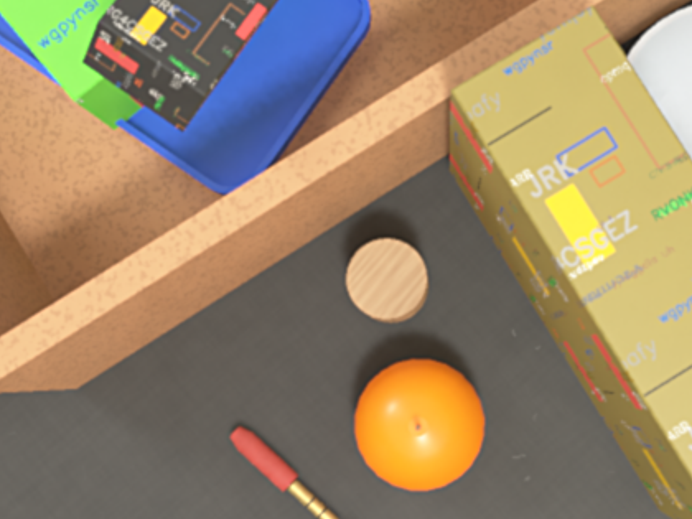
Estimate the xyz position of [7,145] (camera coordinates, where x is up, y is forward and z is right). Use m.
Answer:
(0.057, 0.586, -0.168)

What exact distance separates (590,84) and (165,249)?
0.176 metres

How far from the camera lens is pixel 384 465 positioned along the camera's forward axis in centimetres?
51.2

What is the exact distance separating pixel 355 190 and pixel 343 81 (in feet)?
0.267

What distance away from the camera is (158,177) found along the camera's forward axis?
57.8cm

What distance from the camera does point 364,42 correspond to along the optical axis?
576mm

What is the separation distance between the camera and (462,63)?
451 mm

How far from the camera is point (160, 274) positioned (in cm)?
45.4

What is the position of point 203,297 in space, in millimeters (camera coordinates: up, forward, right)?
(-18, 546, -67)

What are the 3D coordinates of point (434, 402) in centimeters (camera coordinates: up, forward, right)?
(-6.3, 50.5, 3.9)

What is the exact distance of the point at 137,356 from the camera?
0.573m

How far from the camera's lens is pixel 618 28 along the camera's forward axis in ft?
1.724

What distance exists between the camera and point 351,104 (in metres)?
0.573

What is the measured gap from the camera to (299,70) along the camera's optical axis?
574 millimetres
